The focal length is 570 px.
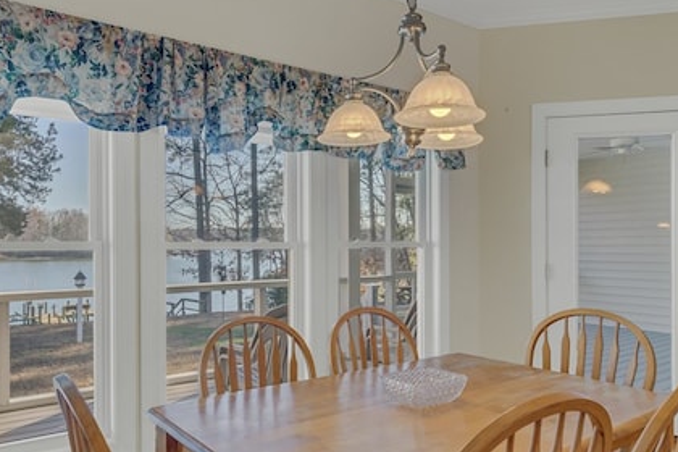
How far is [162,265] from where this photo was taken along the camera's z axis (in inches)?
95.4

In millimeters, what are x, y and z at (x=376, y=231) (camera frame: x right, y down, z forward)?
(214, 38, 3469)

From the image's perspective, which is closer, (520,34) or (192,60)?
(192,60)

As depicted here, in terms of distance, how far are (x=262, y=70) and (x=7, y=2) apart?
111cm

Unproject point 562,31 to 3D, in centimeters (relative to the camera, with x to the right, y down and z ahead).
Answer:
(139, -122, 390)

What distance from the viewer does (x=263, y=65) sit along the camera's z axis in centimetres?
272

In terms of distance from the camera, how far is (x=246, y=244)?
278 centimetres

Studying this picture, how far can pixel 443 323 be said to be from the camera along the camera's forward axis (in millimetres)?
3675

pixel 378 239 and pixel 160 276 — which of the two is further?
pixel 378 239

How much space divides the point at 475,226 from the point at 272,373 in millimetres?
2166

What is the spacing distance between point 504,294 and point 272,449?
2.80 metres

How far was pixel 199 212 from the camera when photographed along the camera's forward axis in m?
2.65

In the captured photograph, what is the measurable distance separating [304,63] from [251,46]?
329 millimetres

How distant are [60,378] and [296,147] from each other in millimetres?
1874

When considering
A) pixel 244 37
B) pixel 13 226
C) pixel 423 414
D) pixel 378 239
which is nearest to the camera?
pixel 423 414

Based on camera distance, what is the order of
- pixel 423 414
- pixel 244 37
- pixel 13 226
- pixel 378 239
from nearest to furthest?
1. pixel 423 414
2. pixel 13 226
3. pixel 244 37
4. pixel 378 239

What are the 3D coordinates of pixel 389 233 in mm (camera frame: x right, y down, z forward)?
(295, 48, 3534)

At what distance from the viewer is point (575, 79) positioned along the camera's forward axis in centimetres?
388

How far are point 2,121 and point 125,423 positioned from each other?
1.31m

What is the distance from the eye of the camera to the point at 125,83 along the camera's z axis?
2.21 metres

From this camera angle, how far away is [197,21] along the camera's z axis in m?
2.55

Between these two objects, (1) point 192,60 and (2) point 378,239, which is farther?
(2) point 378,239

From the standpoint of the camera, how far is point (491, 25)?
395 centimetres
